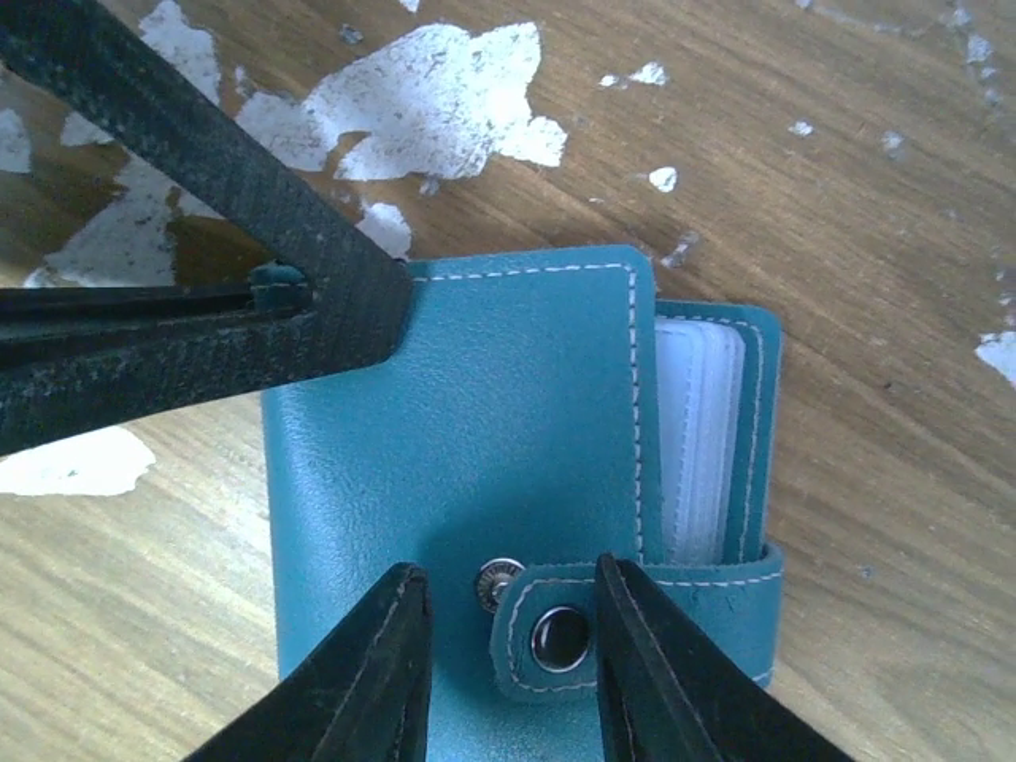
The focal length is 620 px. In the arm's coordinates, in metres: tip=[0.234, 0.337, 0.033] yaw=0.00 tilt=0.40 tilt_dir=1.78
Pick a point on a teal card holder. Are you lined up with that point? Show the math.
Teal card holder: at (502, 440)
Going straight down, the gripper lands at: (513, 597)
Error right in the image ≈ -0.001 m
Error up in the image ≈ 0.024 m
Image right, in the arm's axes = (cos(yaw), sin(yaw)) = (cos(0.00), sin(0.00)) = (1.000, 0.000)
Image up, in the arm's axes = (-sin(yaw), cos(yaw)) = (0.000, 1.000)
Move = error right * image right + error up * image up = -0.001 * (1.000, 0.000) + 0.024 * (0.000, 1.000) = (-0.001, 0.024) m
New position = tip + move = (0.234, 0.337) + (-0.001, 0.024) = (0.233, 0.361) m
Distance to move = sqrt((-0.001)^2 + 0.024^2) = 0.024 m
Lined up (within 0.02 m)? 0.024 >= 0.02, so no
